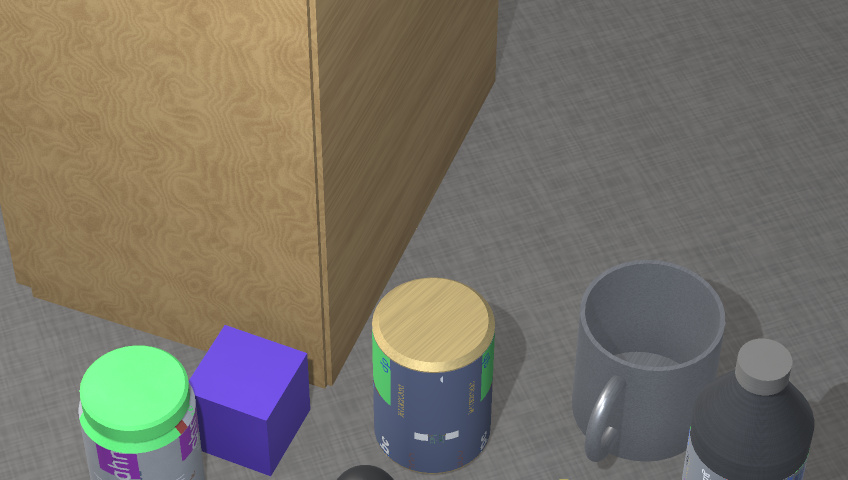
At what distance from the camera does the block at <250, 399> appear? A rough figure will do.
1.3 metres

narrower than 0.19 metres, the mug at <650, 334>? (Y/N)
Y

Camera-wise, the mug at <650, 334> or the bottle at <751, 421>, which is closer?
the bottle

